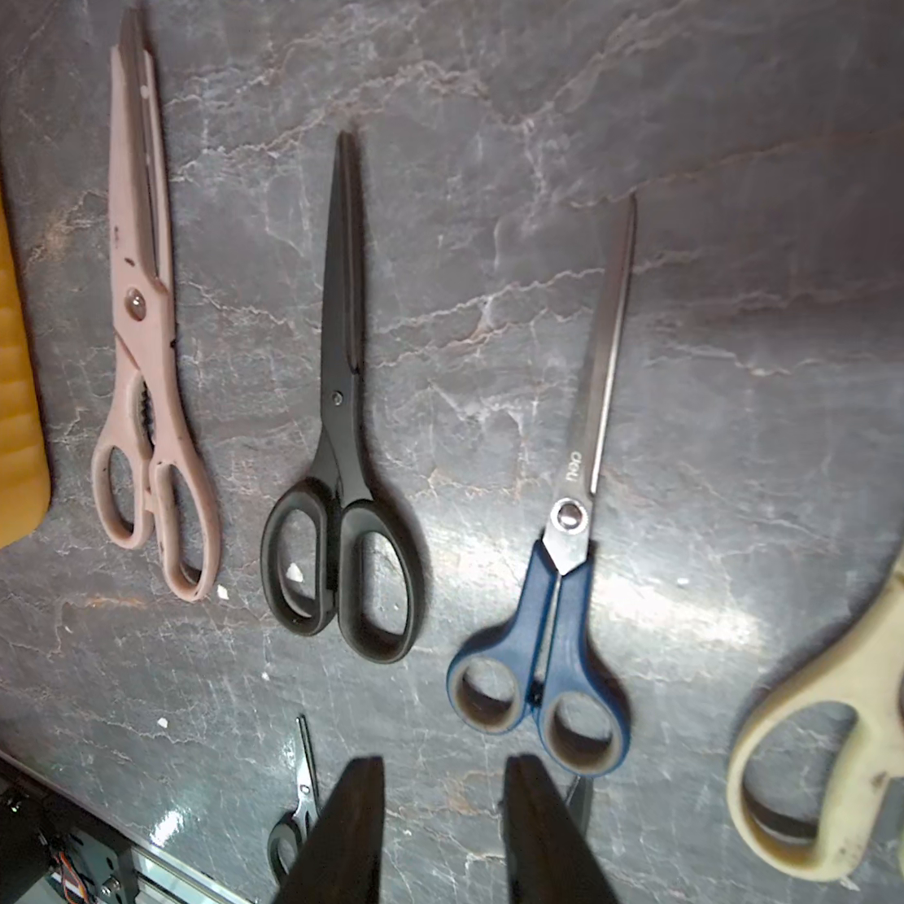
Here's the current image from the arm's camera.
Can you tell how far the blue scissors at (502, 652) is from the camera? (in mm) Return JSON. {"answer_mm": 195}
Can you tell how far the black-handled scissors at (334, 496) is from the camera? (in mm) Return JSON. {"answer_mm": 208}
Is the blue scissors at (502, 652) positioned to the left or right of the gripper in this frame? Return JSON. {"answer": "right"}
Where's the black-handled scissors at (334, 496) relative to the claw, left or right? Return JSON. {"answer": "left"}
